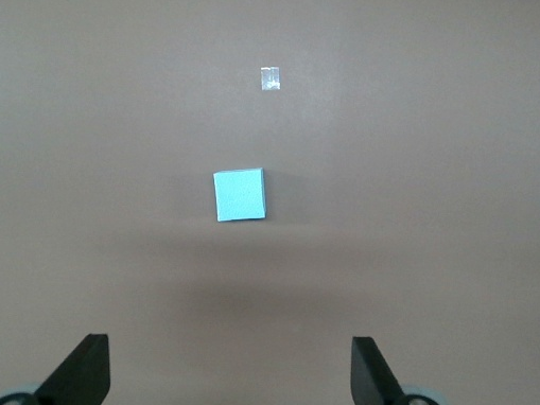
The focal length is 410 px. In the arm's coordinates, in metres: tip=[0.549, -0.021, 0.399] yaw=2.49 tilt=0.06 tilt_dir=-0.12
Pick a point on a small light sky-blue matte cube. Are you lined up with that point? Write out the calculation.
Small light sky-blue matte cube: pixel (239, 189)
Going straight down, the gripper lands at: (263, 206)
Gap right in the picture ≈ -0.030 m
Gap up in the picture ≈ 0.021 m
Picture right, in the arm's axes = (cos(yaw), sin(yaw)) = (cos(2.49), sin(2.49)) = (-0.795, 0.606)
Picture up, in the arm's axes = (-sin(yaw), cos(yaw)) = (-0.606, -0.795)
Move = gap right × picture right + gap up × picture up = -0.030 × (-0.795, 0.606) + 0.021 × (-0.606, -0.795) = (0.011, -0.035) m
Goal = tip + move = (0.549, -0.021) + (0.011, -0.035) = (0.560, -0.056) m
Length of the move = √(0.011² + (-0.035)²) = 0.037 m
Lined up (within 0.02 m)? 0.037 ≥ 0.02, so no
